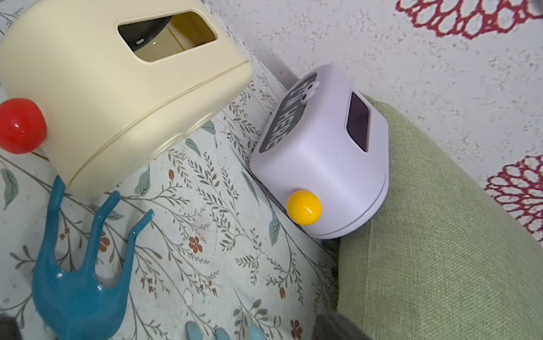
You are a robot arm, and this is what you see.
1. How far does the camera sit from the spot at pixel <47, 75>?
Around 15.3cm.
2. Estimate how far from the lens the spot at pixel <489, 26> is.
Around 49.0cm.
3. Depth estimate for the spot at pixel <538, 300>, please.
Around 38.0cm.
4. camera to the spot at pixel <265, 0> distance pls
Around 49.4cm.
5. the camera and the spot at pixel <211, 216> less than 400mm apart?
Yep.
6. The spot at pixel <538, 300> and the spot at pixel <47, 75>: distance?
Around 43.9cm.
